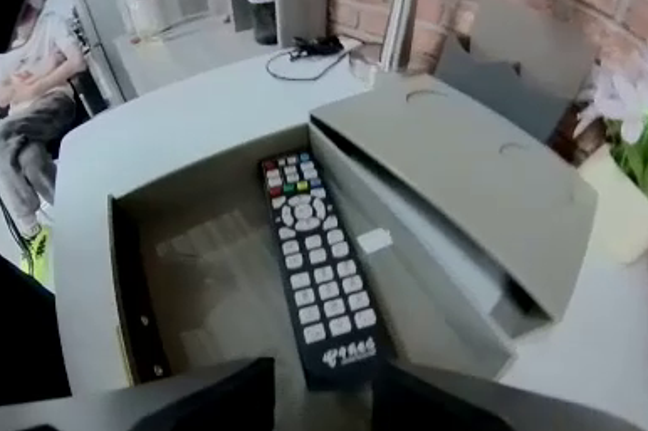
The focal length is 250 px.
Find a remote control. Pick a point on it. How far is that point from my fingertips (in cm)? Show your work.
Where the fingertips would meet: at (302, 359), depth ≈ 10.7 cm
Remote control: at (341, 337), depth ≈ 13.6 cm
Ahead = object depth − fingertip depth = 13.6 − 10.7 = 2.9 cm
Right of the fingertips ≈ 2.0 cm
Down from the fingertips ≈ 0.2 cm
Straight-line distance = √(ahead² + right² + down²) = √(2.9² + 2.0² + 0.2²) = 3.5 cm
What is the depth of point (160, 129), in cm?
27.7
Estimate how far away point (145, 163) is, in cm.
24.1
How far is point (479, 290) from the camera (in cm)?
17.4
